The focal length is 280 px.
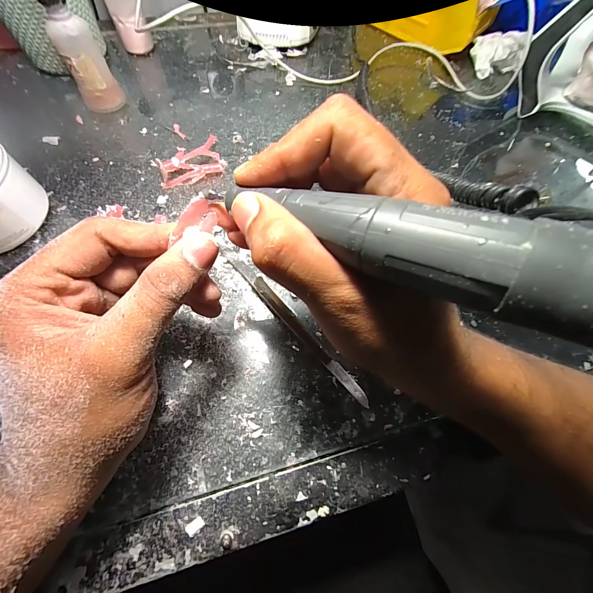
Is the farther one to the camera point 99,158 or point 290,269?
point 99,158

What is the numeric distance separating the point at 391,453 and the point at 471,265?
173 millimetres

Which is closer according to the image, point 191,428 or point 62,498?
point 62,498

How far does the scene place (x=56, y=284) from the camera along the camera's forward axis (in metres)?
0.119

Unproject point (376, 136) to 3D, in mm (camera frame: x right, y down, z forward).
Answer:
(27, -55, 97)

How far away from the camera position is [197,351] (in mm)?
216

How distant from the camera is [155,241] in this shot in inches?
5.31

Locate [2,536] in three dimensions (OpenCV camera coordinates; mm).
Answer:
(-117, 95, 111)

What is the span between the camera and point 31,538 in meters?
0.115

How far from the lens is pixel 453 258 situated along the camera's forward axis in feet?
0.244

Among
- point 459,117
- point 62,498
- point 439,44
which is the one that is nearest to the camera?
point 62,498

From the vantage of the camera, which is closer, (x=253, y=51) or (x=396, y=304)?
(x=396, y=304)

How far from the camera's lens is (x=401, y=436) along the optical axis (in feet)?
0.662

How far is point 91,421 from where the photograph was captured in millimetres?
111

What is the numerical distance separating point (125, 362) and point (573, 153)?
0.498m

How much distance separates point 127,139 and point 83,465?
0.318 m

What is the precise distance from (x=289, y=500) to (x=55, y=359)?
6.23 inches

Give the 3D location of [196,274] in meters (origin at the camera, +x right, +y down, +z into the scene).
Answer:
(-0.046, -0.010, 0.128)

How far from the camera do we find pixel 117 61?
365 mm

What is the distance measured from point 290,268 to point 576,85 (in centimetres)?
45.5

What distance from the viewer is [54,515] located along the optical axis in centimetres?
11.7

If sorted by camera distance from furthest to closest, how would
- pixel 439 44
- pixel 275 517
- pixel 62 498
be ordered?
pixel 439 44
pixel 275 517
pixel 62 498

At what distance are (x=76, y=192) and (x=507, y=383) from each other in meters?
0.370
